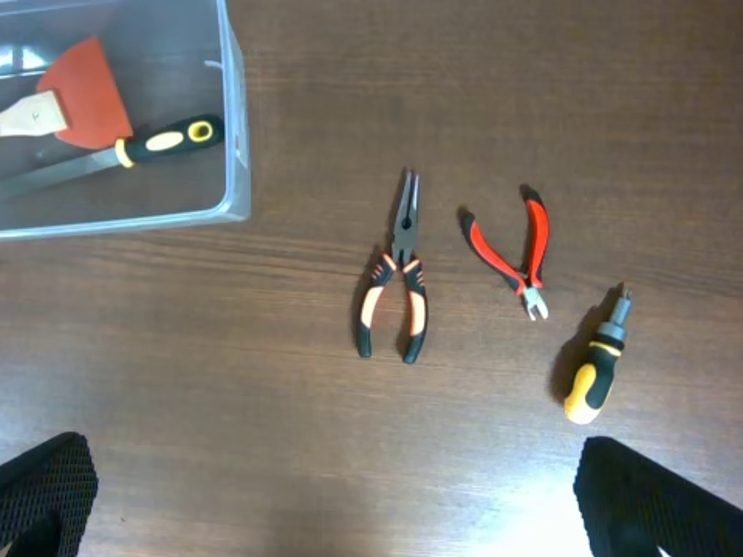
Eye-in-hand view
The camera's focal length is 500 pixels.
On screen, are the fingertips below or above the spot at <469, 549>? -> above
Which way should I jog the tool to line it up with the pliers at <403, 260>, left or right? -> right
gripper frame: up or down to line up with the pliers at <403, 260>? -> down
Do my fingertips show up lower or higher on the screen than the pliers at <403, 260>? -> lower
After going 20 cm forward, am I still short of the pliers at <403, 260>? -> yep
